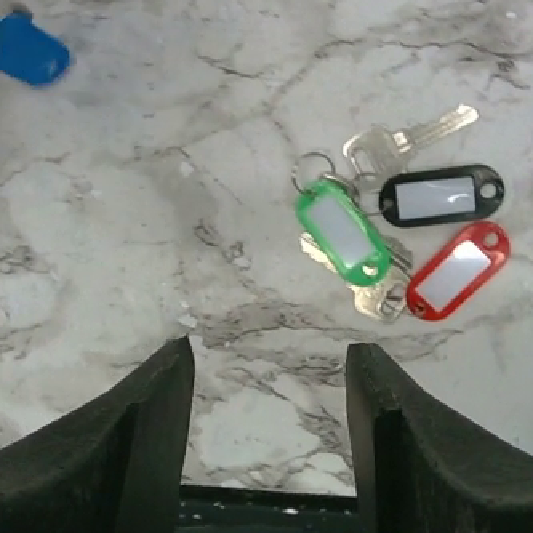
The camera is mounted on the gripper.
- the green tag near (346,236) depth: 26 cm
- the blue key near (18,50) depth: 26 cm
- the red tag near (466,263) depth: 25 cm
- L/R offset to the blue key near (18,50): 11 cm left
